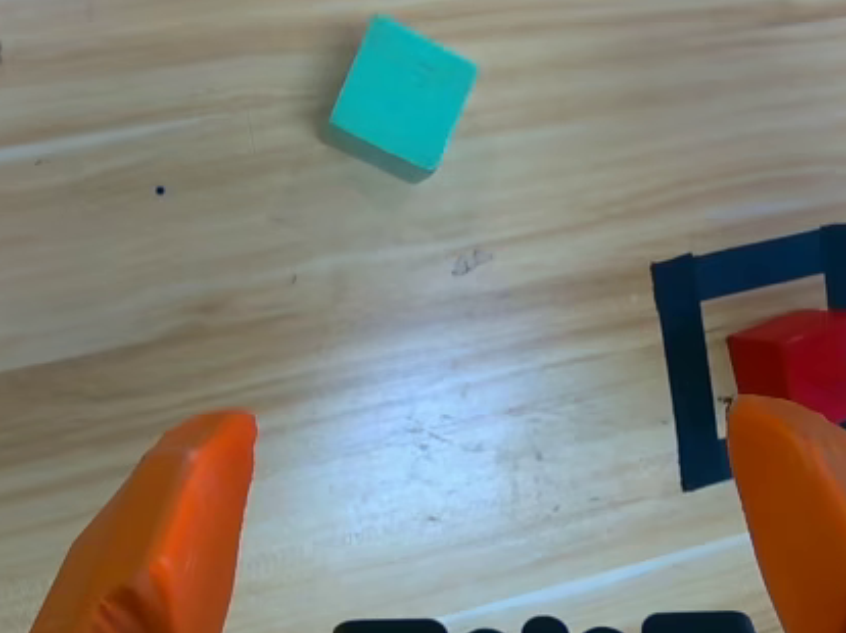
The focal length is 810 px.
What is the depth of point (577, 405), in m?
0.34
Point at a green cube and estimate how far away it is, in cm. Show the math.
Location: (405, 90)
Edges: (348, 77), (455, 124)
Size in the image = √((455 - 348)² + (124 - 77)²) = 117 px
Actual size ≈ 3.9 cm
Depth = focal length · actual size / size in the image = 810 · 3.9 / 117 = 27.0 cm
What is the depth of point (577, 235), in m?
0.33
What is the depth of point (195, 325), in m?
0.31
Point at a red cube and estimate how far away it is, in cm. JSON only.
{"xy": [795, 356], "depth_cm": 31.7}
